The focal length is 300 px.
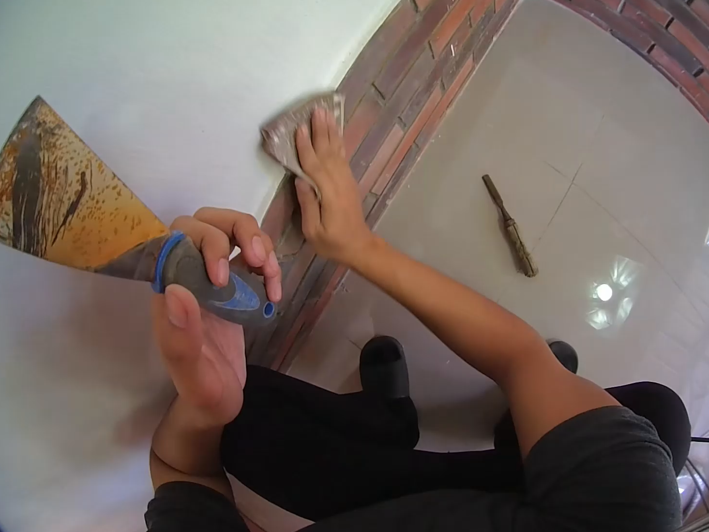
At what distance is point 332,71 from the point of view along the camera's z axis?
0.834 ft

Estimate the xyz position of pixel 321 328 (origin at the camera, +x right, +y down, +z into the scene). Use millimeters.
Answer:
(-106, 198, 937)

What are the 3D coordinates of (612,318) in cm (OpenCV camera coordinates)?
(142.1, 31.3, 116.9)

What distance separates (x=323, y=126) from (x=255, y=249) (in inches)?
7.19

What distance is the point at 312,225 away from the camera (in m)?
0.320

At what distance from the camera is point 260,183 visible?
28.2cm

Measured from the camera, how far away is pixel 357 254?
0.354 meters

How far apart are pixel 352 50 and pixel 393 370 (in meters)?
0.609

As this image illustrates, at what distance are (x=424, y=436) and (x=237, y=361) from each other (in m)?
0.617

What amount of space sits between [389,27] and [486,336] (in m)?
0.364

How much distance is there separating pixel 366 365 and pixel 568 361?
46.4 centimetres

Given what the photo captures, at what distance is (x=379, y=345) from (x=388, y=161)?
400 millimetres

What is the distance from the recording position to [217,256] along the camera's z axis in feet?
0.455

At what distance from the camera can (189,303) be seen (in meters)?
0.104

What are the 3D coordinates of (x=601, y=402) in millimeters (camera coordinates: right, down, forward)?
(222, 129, 180)

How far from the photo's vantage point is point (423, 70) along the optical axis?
37.1cm

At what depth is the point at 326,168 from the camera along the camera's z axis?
0.976 ft

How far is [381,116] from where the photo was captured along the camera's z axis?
1.238 ft
